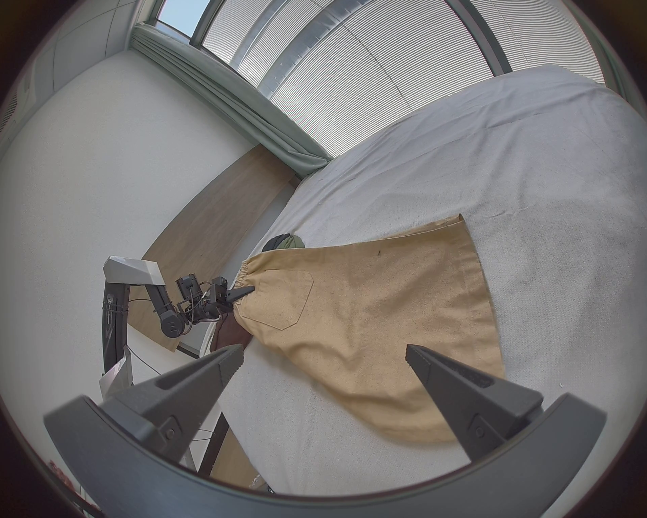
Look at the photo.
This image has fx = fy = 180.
<question>So is the point at column 379, row 287 further from the camera than 20 inches, would you say?</question>
<answer>no</answer>
<question>So is the point at column 298, row 134 further from the camera than 18 inches, would you say?</question>
<answer>yes</answer>
<question>So is the point at column 251, row 151 further from the camera than 20 inches, would you say?</question>
<answer>yes</answer>
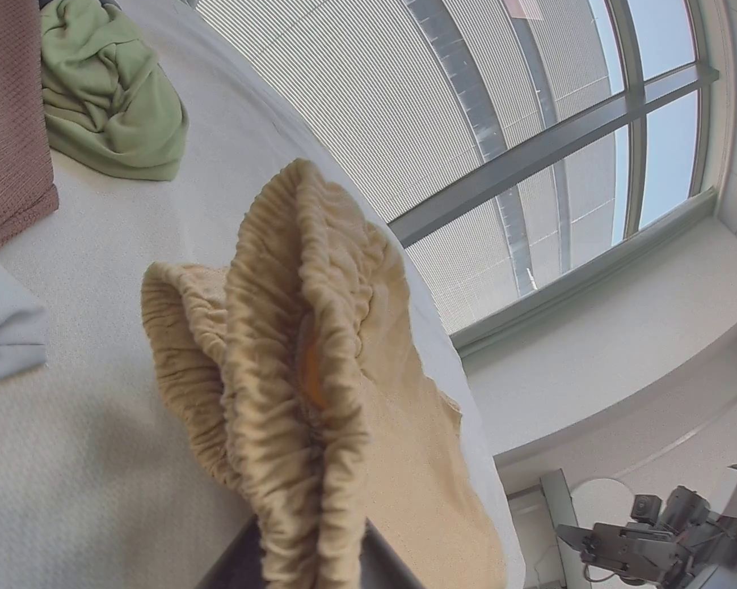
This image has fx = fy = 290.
<question>So is the point at column 294, row 148 further from the camera than 30 inches, would you say?</question>
<answer>no</answer>
<question>So is the point at column 339, row 94 further from the camera than 96 inches, would you say?</question>
<answer>no</answer>
<question>So is the point at column 526, row 331 further from the camera than 100 inches, would you say?</question>
<answer>no</answer>
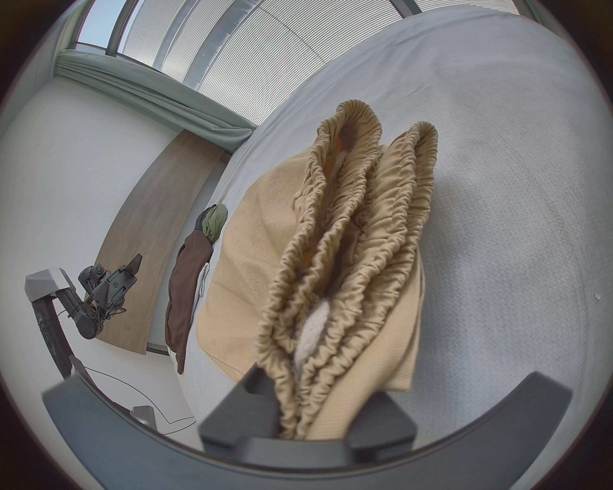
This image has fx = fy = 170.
<question>So is the point at column 215, row 253 further from the camera than 30 inches, would you say?</question>
<answer>no</answer>
<question>So is the point at column 223, row 149 further from the camera than 20 inches, would you say?</question>
<answer>yes</answer>
<question>So is the point at column 203, row 248 further from the camera than 8 inches, would you say?</question>
<answer>yes</answer>
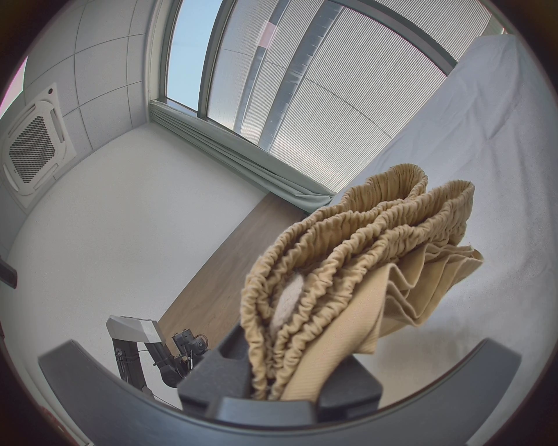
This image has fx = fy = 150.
<question>So is the point at column 222, row 226 further from the camera than 30 inches, would you say?</question>
<answer>yes</answer>
<question>So is the point at column 219, row 330 further from the camera than 20 inches, would you say?</question>
<answer>yes</answer>
<question>So is the point at column 166, row 155 further from the camera than 100 inches, would you say?</question>
<answer>no</answer>
